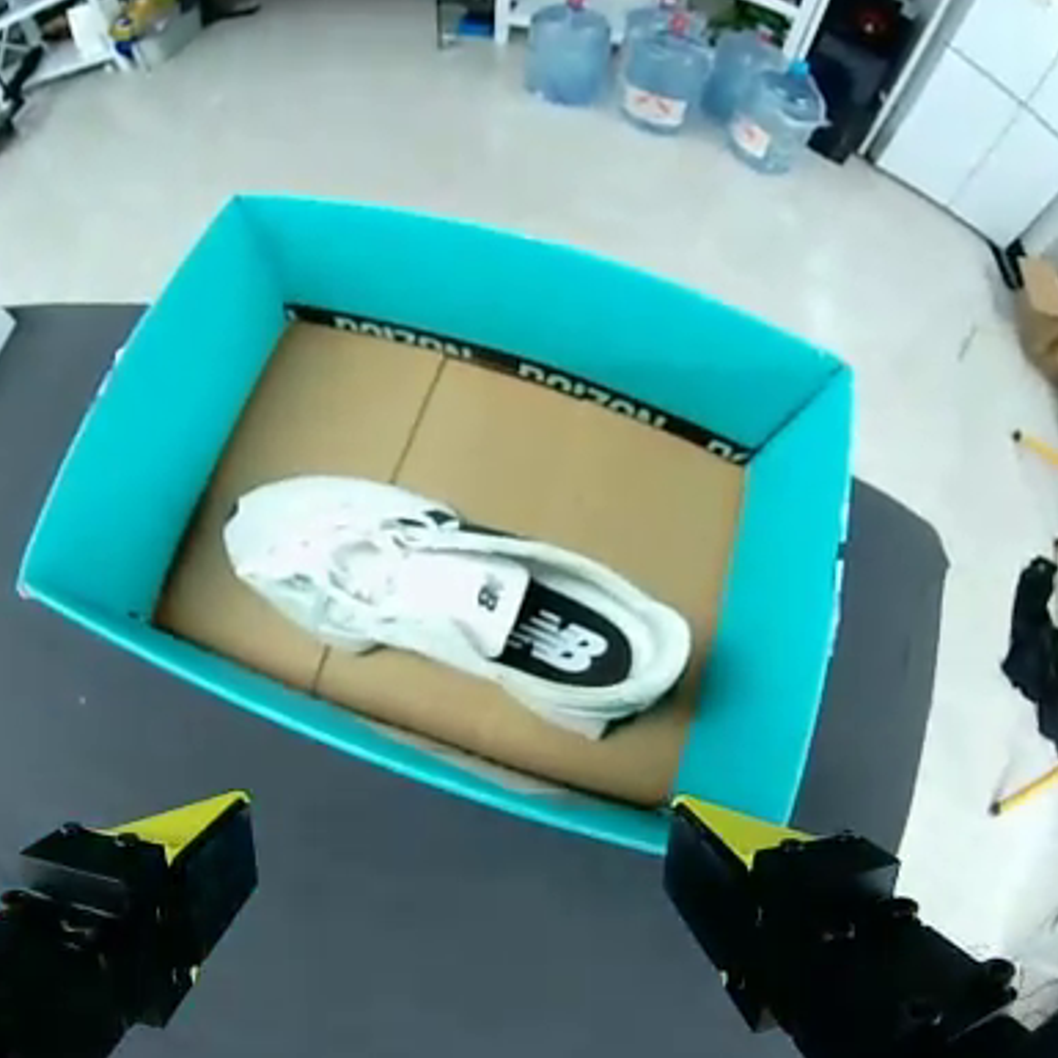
[request] Is the shoe @ (364, 564) too big across to fit between gripper fingers set to 5 inches? Return JSON.
[reply] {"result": false}
[request] To get the shoe @ (364, 564) over to the dark insole @ (564, 641), would it have to go right or left in the image? Return JSON.
[reply] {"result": "right"}
[request] Looking at this image, is the teal box @ (627, 331) placed to the right or the left of the shoe @ (364, 564)? Return JSON.
[reply] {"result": "right"}
[request] Up or down in the image: which way must the teal box @ (627, 331) move to reach the shoe @ (364, 564)? Return JSON.
[reply] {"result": "down"}
